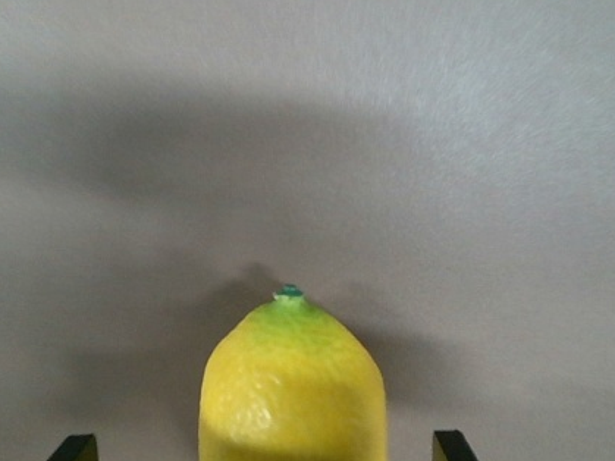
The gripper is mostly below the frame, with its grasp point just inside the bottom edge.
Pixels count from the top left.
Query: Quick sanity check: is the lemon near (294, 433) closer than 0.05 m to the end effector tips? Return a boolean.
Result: True
